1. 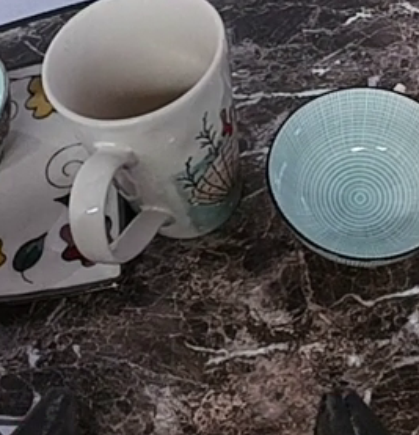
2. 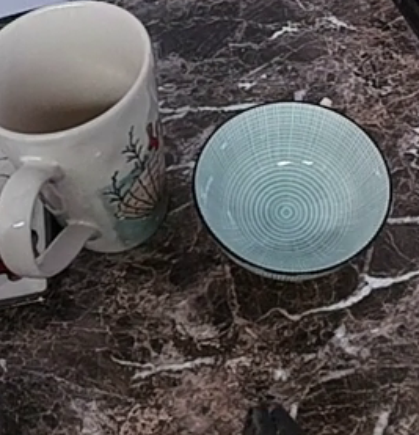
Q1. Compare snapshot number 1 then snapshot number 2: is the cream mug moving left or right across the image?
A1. Left.

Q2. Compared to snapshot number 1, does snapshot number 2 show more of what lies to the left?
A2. No.

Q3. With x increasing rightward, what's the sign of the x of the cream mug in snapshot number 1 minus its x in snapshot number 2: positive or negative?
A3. Positive.

